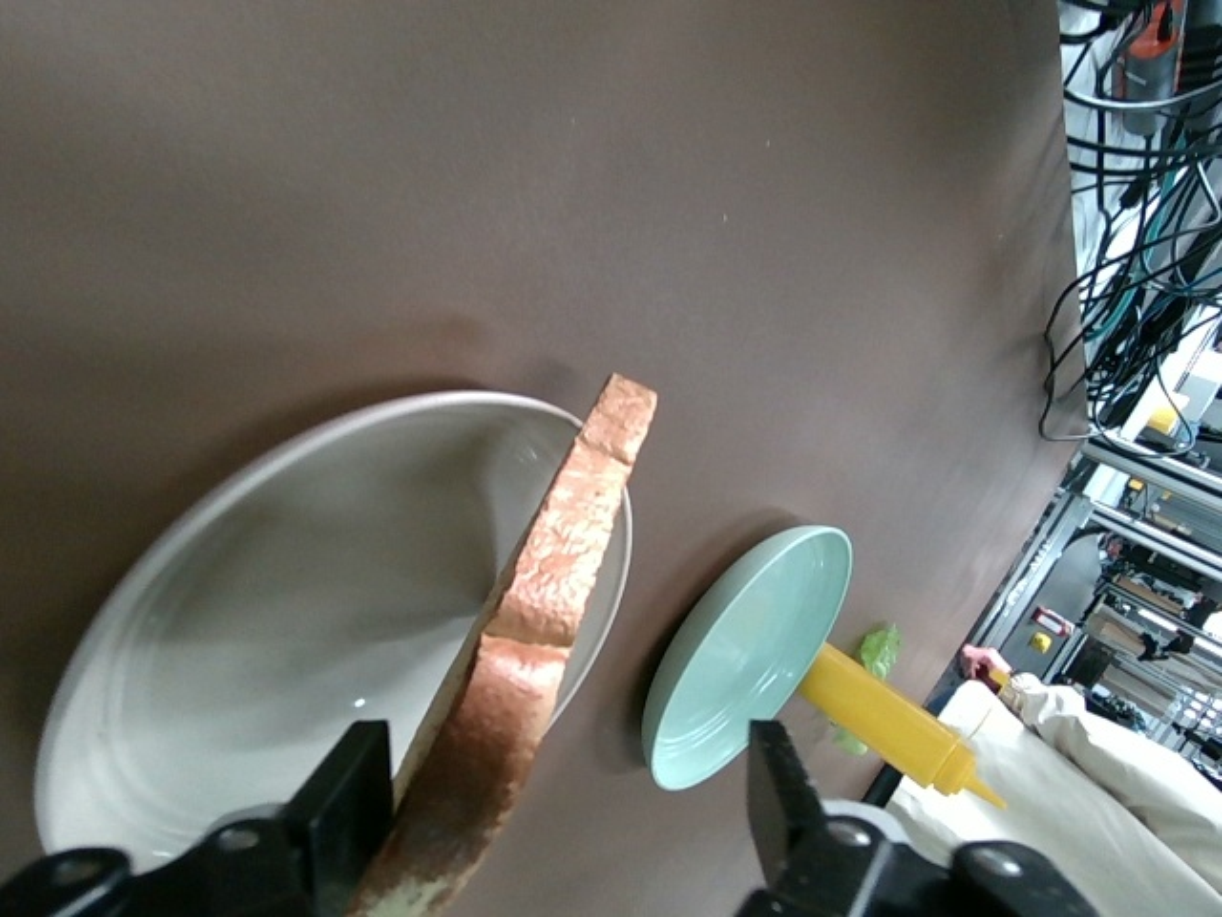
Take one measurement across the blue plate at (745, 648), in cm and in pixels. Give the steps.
Real size ≈ 18.9 cm
Edge pixels: (654, 777), (828, 528)
Size in the image = sqrt((828 - 654)^2 + (777 - 528)^2) = 304 px
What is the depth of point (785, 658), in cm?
54.6
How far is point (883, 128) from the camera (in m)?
0.340
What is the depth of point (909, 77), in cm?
33.6
